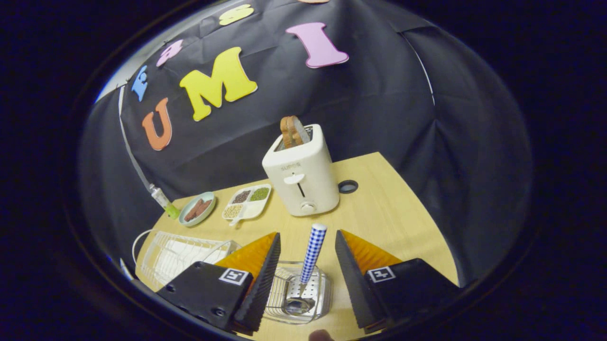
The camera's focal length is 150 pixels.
**How much distance lies between the spoon located at column 310, row 258 and the spot at column 279, row 279, point to point? Roughly is fine.**
Approx. 15 centimeters.

**For my depth test, please say which of the spoon located at column 310, row 258 and the wooden table located at column 389, row 222 is the farther object.**
The wooden table.

**I wonder if the white toaster located at column 303, row 182 is further away from the camera than the small greenish plate located at column 188, row 219. Write 1 for yes and 0 for no.**
0

**How long would a straight line from the spot at column 285, row 124 to the wooden table located at column 389, row 222 be? Roughly is fine.**
Approx. 30 centimeters.

**Depth to the spot at column 356, row 248, please. Roughly is fine.**
Approx. 10 centimeters.

**Hey, which is nearer the camera, the spot at column 285, row 124 or the spot at column 188, row 235?**
The spot at column 285, row 124.

